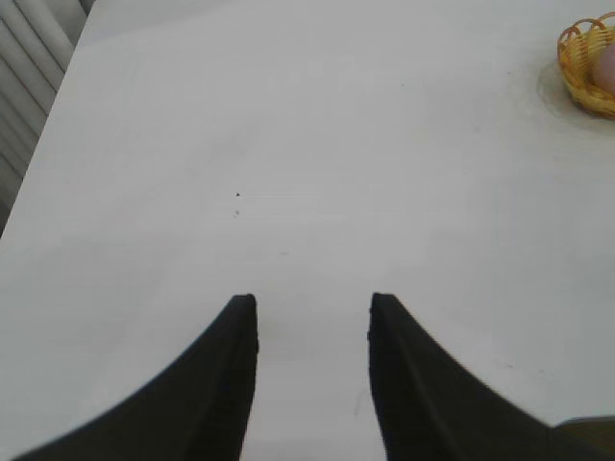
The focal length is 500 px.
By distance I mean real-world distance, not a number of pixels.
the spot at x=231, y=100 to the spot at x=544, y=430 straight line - 46.3 cm
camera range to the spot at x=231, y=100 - 49.3 cm
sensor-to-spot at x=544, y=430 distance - 6.9 cm
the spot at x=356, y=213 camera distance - 40.4 cm
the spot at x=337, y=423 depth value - 31.1 cm
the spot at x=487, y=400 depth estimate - 7.7 cm
